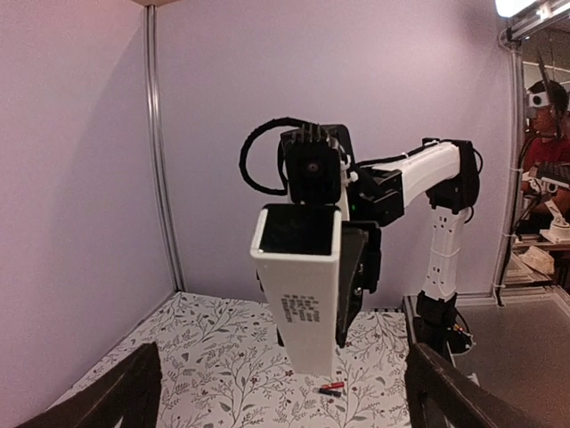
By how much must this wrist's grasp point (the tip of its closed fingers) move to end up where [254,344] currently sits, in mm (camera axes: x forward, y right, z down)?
(585, -67, 270)

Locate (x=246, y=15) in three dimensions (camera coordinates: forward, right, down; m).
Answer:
(0.718, -0.099, -0.534)

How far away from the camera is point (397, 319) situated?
0.72 meters

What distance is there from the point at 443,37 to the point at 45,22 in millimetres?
944

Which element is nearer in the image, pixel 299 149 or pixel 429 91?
pixel 299 149

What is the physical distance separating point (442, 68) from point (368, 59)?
7.61 inches

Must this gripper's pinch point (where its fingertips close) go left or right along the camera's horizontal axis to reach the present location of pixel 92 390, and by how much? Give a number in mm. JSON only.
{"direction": "left", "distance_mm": 51}

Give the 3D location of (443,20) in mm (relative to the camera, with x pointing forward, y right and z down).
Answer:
(600, 415, -486)

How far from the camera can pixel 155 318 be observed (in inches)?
30.92

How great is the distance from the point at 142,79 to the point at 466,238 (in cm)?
104.5

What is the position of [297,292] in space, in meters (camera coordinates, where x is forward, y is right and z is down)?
(0.115, 0.006, 0.032)

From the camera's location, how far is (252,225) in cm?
87.4

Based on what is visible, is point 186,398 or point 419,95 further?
point 419,95

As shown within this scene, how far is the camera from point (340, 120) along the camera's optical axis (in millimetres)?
741

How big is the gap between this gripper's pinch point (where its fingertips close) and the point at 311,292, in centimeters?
3.1

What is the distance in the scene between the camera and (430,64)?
64.4 cm

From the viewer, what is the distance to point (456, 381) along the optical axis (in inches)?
2.55

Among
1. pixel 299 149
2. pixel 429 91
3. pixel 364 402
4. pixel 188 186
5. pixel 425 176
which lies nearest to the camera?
pixel 299 149

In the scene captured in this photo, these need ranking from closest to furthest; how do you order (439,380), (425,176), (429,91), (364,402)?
1. (439,380)
2. (425,176)
3. (364,402)
4. (429,91)

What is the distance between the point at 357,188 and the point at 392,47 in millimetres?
547

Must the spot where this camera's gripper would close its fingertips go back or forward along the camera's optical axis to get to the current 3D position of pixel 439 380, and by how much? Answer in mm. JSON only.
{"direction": "back", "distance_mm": 25}

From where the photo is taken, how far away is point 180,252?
0.97m

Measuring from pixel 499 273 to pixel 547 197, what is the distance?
27.2 centimetres

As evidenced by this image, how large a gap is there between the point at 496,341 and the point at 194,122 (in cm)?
99.6

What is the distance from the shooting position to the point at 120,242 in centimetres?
73.6

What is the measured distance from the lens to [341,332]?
6.47 inches

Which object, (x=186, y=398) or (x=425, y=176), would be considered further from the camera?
(x=186, y=398)
